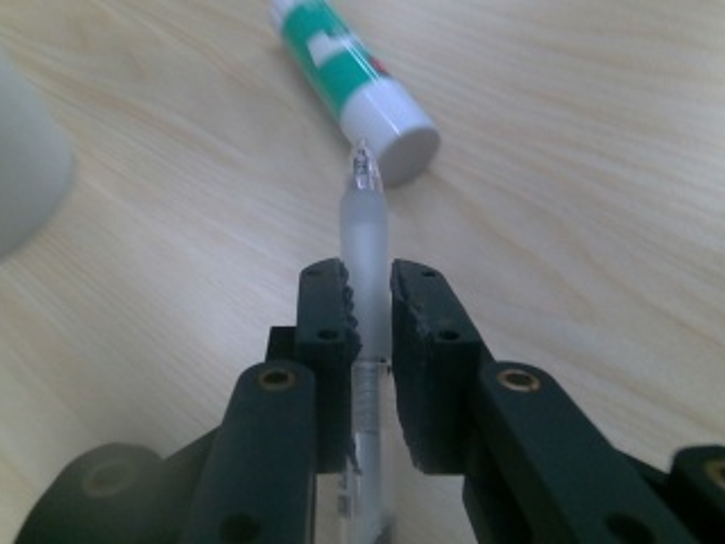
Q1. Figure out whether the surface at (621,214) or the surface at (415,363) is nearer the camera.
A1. surface at (415,363)

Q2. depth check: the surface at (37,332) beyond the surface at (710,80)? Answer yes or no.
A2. no

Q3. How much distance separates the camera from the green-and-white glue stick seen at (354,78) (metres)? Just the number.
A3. 0.167

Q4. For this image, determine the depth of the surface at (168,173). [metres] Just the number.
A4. 0.182

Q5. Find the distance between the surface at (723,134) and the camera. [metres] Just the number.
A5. 0.183

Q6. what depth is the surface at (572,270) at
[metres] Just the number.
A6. 0.158

